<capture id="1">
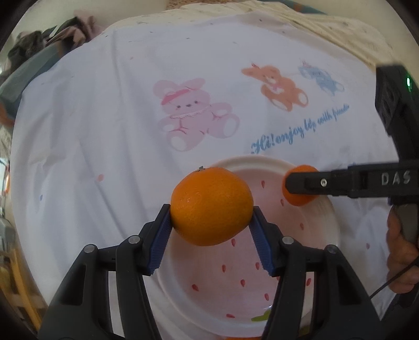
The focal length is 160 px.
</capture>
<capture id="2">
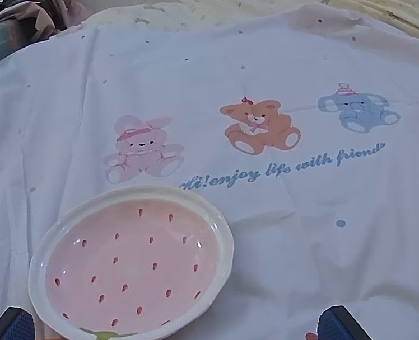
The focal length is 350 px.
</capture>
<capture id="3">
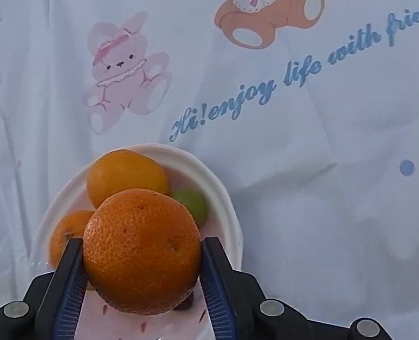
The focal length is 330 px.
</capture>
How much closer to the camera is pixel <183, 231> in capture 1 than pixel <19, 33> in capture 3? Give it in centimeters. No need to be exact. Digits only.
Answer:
34
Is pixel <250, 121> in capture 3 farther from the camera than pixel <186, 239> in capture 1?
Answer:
yes
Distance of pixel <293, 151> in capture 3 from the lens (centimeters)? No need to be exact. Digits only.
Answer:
22
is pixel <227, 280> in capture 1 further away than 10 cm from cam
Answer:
yes
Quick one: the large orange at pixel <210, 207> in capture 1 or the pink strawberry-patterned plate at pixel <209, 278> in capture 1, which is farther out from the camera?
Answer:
pink strawberry-patterned plate
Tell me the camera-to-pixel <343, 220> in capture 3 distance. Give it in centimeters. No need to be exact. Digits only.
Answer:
19
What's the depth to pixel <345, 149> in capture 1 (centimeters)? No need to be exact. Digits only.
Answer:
20
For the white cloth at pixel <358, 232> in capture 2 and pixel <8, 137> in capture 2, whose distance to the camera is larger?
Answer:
pixel <8, 137> in capture 2
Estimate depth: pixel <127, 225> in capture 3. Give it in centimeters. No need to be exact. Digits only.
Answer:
10
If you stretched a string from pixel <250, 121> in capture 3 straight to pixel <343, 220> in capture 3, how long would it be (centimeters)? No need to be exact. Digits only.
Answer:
10
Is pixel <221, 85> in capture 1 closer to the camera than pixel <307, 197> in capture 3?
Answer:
no
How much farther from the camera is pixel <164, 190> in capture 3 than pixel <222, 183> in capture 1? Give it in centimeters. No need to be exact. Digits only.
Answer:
13
